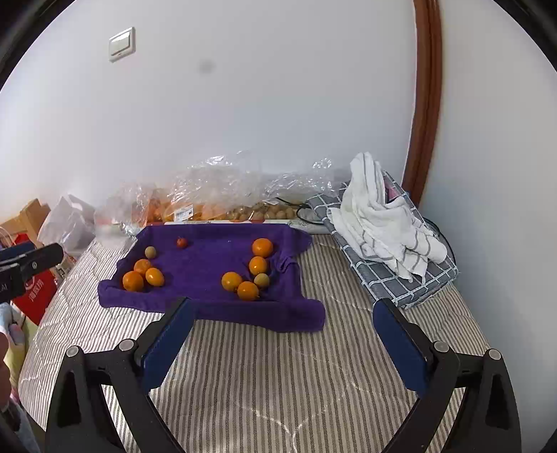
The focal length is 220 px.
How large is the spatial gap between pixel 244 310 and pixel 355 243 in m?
0.224

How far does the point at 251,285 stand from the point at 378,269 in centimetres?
21.6

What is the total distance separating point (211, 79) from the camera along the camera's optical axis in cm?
42.8

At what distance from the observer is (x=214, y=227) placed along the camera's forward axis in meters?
0.460

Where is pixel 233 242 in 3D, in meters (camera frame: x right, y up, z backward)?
(-0.092, -0.033, -0.451)

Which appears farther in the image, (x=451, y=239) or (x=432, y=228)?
(x=432, y=228)

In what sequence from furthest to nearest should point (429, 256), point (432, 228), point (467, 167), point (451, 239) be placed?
1. point (432, 228)
2. point (451, 239)
3. point (467, 167)
4. point (429, 256)

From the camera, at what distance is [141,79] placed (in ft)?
1.299

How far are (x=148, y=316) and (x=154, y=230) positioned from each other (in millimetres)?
221

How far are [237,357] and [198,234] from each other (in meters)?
0.285

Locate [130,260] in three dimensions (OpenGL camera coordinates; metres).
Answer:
(-0.302, -0.065, -0.371)

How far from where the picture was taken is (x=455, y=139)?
0.379 meters

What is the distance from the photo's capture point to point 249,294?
1.037 feet

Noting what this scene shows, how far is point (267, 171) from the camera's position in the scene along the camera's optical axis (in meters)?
0.566

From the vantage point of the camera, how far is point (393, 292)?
302 millimetres

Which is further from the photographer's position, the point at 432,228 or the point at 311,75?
the point at 432,228

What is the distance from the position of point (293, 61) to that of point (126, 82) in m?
0.443

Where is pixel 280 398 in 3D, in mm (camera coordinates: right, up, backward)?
(1, -202, -202)

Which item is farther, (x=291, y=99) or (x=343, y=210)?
(x=291, y=99)

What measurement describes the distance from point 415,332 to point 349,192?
446 mm

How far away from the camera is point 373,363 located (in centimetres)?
23.2

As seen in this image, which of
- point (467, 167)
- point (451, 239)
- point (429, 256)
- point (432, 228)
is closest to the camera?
point (429, 256)

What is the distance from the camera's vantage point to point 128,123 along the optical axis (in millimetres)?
463
